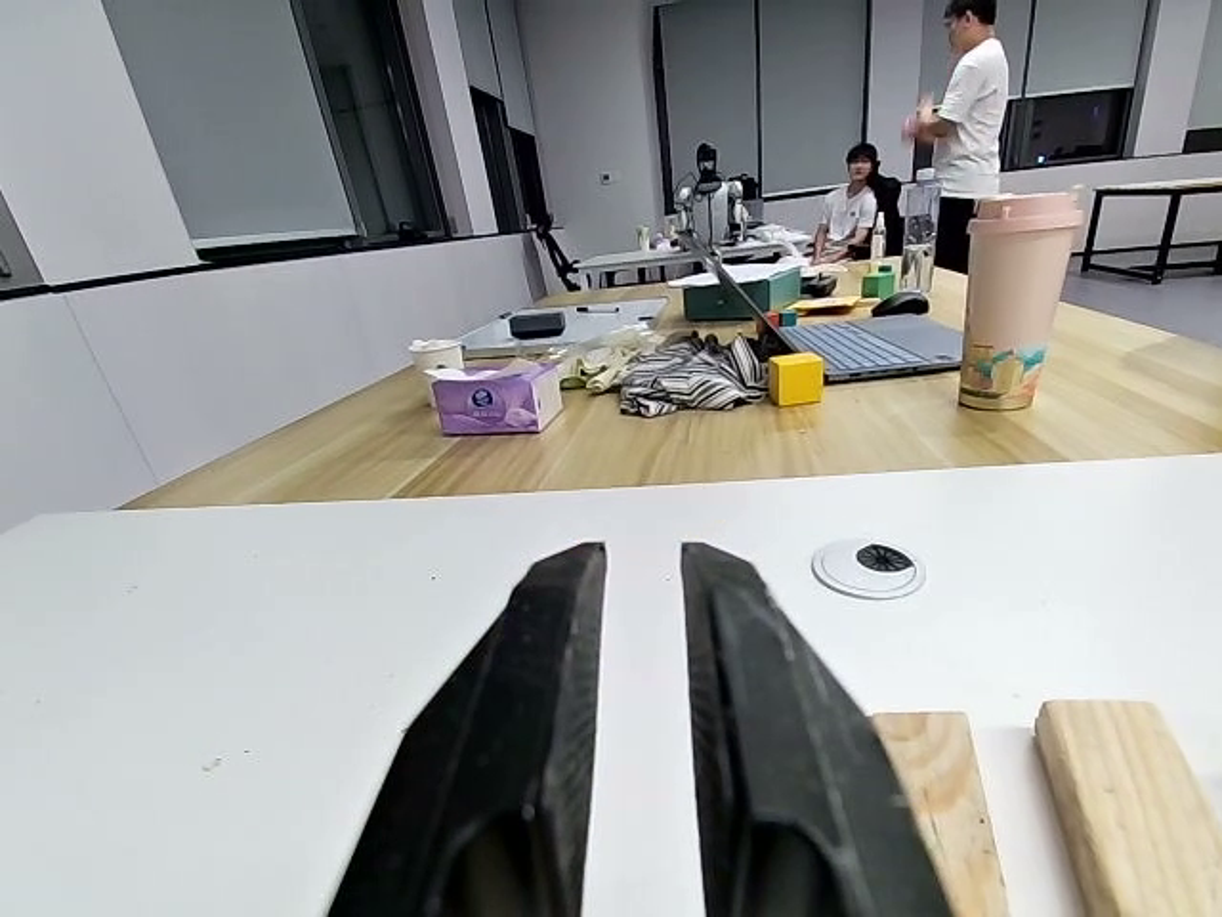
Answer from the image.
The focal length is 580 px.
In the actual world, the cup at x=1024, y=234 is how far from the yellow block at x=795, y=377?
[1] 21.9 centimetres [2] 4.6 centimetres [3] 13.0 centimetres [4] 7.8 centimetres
1
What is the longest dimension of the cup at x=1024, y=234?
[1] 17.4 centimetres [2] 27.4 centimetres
1
